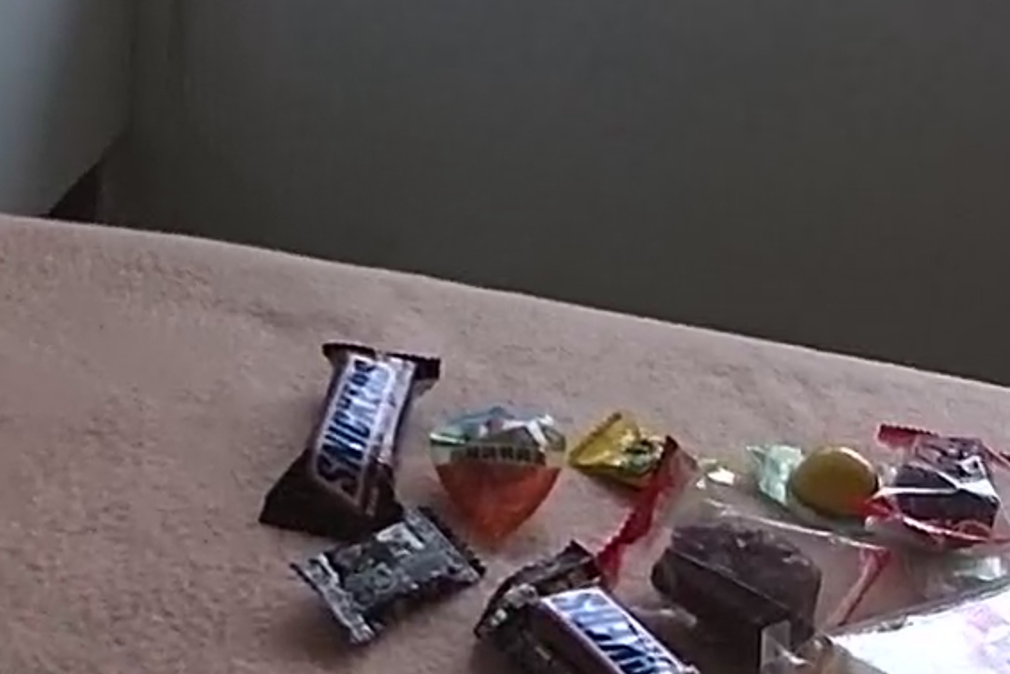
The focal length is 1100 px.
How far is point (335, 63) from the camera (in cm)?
79.3
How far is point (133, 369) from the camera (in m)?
0.351
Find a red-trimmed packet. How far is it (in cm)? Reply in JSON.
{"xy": [944, 488], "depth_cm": 34.7}
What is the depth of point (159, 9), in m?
0.760
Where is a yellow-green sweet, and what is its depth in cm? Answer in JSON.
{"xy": [832, 480], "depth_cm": 36.5}
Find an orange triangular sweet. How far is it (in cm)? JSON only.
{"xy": [501, 480], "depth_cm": 32.6}
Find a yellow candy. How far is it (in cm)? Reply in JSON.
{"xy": [622, 447], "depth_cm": 36.4}
